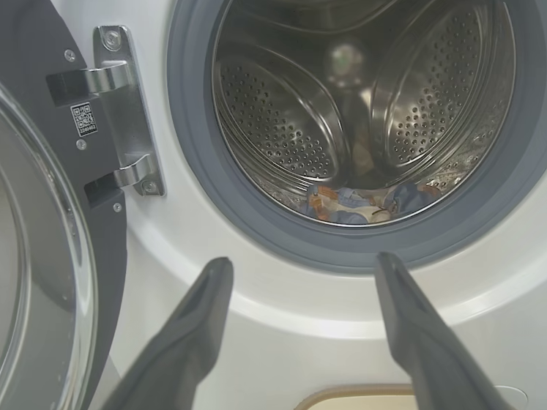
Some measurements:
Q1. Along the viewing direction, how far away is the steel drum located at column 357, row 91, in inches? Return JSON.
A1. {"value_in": 24.0}

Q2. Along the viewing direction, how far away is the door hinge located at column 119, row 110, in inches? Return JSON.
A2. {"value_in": 11.8}

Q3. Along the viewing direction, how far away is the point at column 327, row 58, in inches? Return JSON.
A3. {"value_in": 23.4}

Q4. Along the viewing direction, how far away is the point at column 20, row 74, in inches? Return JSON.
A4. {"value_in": 8.4}

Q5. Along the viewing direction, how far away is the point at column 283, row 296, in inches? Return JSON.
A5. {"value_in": 15.4}

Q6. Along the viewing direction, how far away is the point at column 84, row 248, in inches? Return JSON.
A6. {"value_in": 7.2}

